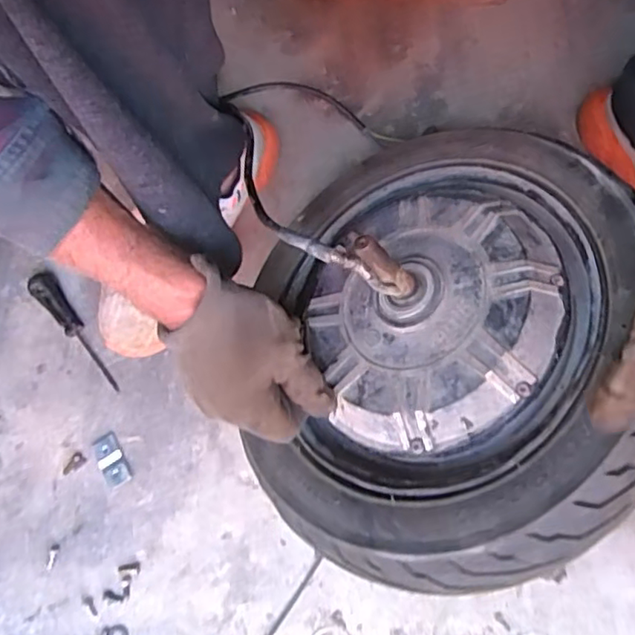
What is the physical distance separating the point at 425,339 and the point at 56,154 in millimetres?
269

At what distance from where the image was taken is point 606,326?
0.38 m

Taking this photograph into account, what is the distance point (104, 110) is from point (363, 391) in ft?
0.82

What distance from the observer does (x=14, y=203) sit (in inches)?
13.93

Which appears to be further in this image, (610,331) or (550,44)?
(550,44)

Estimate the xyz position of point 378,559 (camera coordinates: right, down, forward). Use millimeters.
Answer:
(42, 146, 403)

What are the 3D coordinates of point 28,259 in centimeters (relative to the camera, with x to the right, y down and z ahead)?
(-30.7, -7.1, 67.7)

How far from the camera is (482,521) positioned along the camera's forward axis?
37.2 centimetres

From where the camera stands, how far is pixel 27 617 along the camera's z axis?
0.61 metres

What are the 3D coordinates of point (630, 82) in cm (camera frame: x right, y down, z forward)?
(29.0, -21.7, 49.1)

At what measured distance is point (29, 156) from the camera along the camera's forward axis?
351mm

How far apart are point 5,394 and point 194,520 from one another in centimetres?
23.4

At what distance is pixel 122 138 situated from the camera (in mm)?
334

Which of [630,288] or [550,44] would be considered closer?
[630,288]

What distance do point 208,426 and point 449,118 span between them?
0.41 meters

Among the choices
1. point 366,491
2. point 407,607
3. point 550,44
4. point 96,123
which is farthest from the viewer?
point 550,44

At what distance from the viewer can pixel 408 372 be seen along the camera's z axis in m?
0.42

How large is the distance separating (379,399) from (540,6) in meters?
0.53

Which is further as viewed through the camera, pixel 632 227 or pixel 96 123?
pixel 632 227

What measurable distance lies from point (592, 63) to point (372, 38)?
0.26 meters

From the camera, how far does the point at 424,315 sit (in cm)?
42.7

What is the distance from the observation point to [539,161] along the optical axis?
445 millimetres

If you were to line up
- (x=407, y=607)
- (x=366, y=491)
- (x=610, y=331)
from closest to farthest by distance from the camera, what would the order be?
1. (x=610, y=331)
2. (x=366, y=491)
3. (x=407, y=607)
